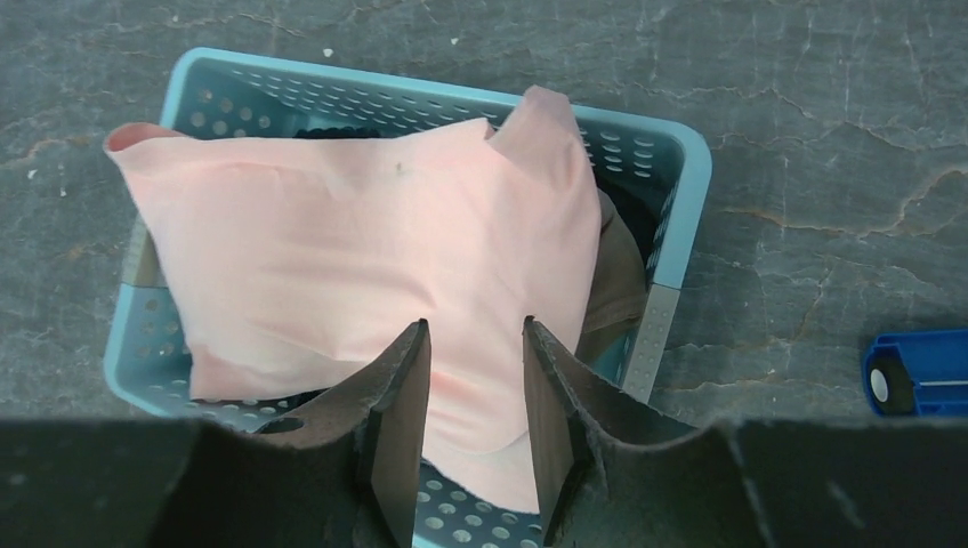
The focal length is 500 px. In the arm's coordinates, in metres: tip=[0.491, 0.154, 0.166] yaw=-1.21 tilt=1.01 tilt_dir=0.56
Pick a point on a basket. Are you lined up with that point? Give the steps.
Basket: pixel (240, 94)
Where the gripper would land, going straight down: (518, 328)
Offset right in the image ≈ -0.189 m
Offset up in the image ≈ 0.146 m
Image right, in the arm's axes = (cos(yaw), sin(yaw)) = (cos(-1.21), sin(-1.21)) = (0.353, -0.936)
Image up, in the arm's axes = (-sin(yaw), cos(yaw)) = (0.936, 0.353)
Move = offset right × image right + offset up × image up = -0.189 × (0.353, -0.936) + 0.146 × (0.936, 0.353) = (0.070, 0.228) m
Goal = tip + move = (0.491, 0.154) + (0.070, 0.228) = (0.561, 0.382) m
Distance to move = √(0.070² + 0.228²) = 0.239 m
Lined up (within 0.02 m)? 0.239 ≥ 0.02, so no
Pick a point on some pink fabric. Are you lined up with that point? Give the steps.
Pink fabric: pixel (331, 240)
Where the gripper would land, going straight down: (518, 328)
Offset right in the image ≈ -0.098 m
Offset up in the image ≈ 0.043 m
Image right, in the arm's axes = (cos(yaw), sin(yaw)) = (cos(-1.21), sin(-1.21)) = (0.353, -0.936)
Image up, in the arm's axes = (-sin(yaw), cos(yaw)) = (0.936, 0.353)
Move = offset right × image right + offset up × image up = -0.098 × (0.353, -0.936) + 0.043 × (0.936, 0.353) = (0.006, 0.107) m
Goal = tip + move = (0.491, 0.154) + (0.006, 0.107) = (0.497, 0.261) m
Distance to move = √(0.006² + 0.107²) = 0.107 m
Lined up (within 0.02 m)? 0.107 ≥ 0.02, so no
